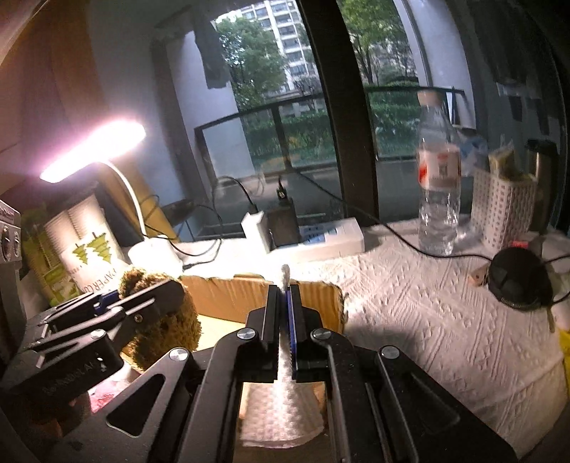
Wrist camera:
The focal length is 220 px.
the spot at [195, 269] depth from viewpoint = 0.385 meters.
greater camera distance (the spot at [421, 383], the spot at [151, 287]) = The spot at [151, 287].
range to the spot at [265, 321] = 0.089 meters.
farthest of the spot at [402, 337] and the spot at [405, 287] = The spot at [405, 287].
